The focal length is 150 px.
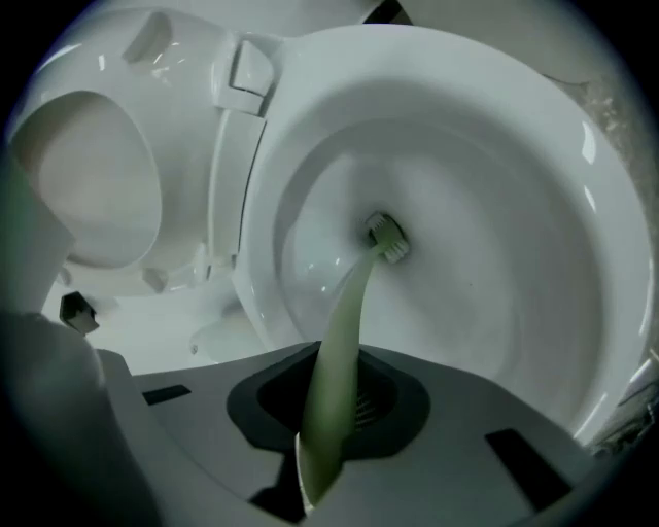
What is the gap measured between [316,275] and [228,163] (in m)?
0.211

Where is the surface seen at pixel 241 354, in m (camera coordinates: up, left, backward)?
(-0.460, 0.464, -0.660)

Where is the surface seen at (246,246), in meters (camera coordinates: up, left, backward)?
(0.024, 0.115, -0.191)

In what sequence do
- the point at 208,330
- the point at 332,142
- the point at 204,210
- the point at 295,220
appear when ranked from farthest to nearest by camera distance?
1. the point at 208,330
2. the point at 295,220
3. the point at 204,210
4. the point at 332,142

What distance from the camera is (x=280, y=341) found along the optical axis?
20.5 cm

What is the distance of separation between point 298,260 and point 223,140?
19.9cm

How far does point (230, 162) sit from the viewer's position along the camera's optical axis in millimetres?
119

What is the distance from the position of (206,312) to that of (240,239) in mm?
997

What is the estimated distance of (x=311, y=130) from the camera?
0.105 m

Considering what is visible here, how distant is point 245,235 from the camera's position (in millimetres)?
184

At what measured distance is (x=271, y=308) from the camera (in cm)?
21.5

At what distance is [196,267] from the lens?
0.193 m

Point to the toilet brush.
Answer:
(337, 346)

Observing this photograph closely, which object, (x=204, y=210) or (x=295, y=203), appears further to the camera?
(x=295, y=203)

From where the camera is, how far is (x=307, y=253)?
273 millimetres

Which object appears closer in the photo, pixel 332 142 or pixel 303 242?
pixel 332 142

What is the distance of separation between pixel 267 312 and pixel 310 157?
0.676 ft

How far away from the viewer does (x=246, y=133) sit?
10.8 cm
